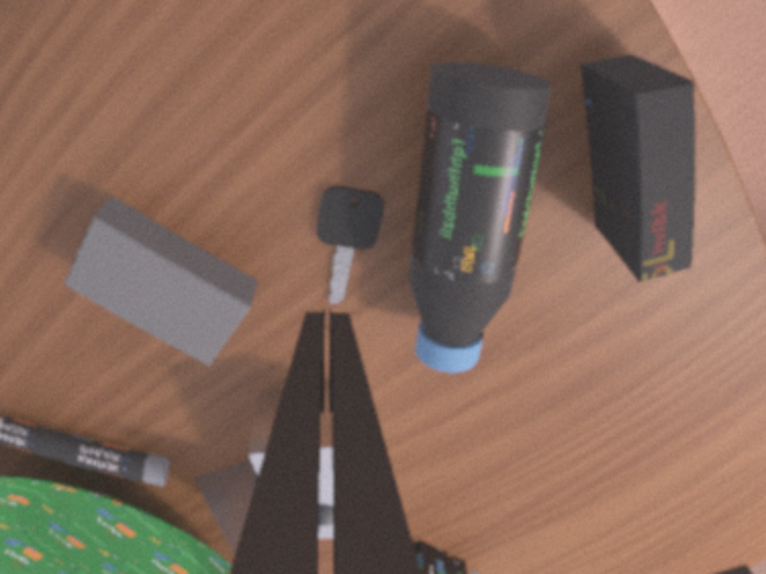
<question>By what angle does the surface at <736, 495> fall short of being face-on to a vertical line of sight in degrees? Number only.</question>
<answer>0</answer>
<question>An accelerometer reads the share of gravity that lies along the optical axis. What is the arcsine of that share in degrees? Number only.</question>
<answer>57</answer>
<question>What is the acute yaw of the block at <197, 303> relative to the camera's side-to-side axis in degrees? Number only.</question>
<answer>36</answer>
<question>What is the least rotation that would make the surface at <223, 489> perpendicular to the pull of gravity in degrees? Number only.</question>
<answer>90</answer>
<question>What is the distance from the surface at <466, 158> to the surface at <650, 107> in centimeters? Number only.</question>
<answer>7</answer>
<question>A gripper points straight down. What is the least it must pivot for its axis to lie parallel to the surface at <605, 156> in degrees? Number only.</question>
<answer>0</answer>
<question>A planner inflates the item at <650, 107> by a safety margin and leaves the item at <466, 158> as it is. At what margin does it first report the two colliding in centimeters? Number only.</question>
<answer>2</answer>
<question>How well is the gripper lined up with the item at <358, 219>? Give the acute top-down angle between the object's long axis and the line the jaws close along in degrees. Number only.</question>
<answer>81</answer>
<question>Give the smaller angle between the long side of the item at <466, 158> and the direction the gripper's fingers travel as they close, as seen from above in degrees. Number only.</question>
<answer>88</answer>
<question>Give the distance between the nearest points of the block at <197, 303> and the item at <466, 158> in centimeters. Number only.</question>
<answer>7</answer>
